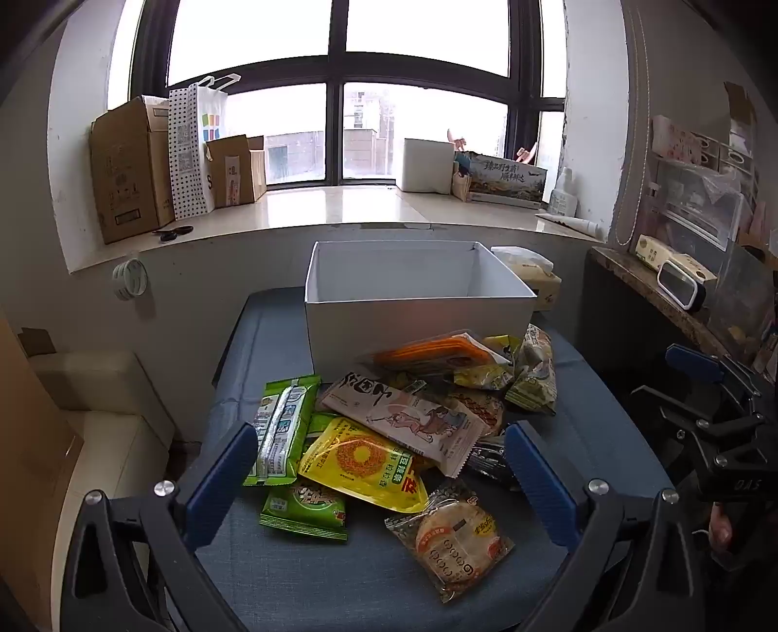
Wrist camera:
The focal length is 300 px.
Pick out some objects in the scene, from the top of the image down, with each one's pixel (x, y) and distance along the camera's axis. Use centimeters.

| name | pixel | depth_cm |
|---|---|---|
| white paper bag | [196, 116] | 50.1 |
| brown cardboard box | [236, 163] | 66.3 |
| white box | [425, 166] | 81.8 |
| clear plastic bottle | [562, 201] | 73.8 |
| white box | [362, 298] | 53.4 |
| orange snack packet | [442, 355] | 27.5 |
| yellow snack packet | [492, 377] | 32.5 |
| green snack packet | [534, 389] | 32.1 |
| green snack packet | [280, 422] | 29.0 |
| pink snack packet | [444, 435] | 26.7 |
| yellow snack packet | [349, 458] | 26.7 |
| green snack packet | [304, 506] | 23.0 |
| round cracker packet | [456, 541] | 19.7 |

